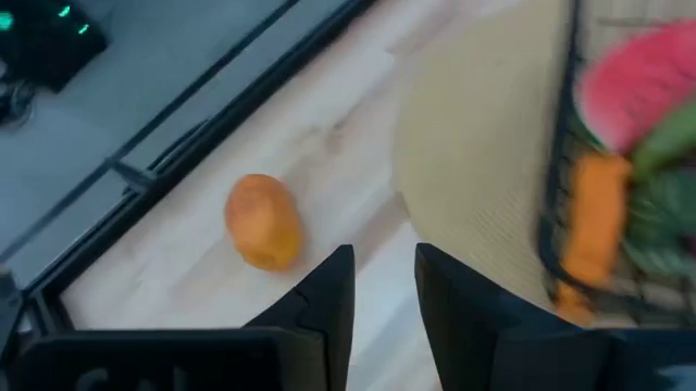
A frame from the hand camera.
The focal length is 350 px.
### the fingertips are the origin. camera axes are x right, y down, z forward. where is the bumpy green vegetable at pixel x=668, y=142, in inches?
(8.2, -2.3, 5.1)

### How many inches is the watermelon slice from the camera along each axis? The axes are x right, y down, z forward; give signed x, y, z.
(8.3, -3.4, 10.0)

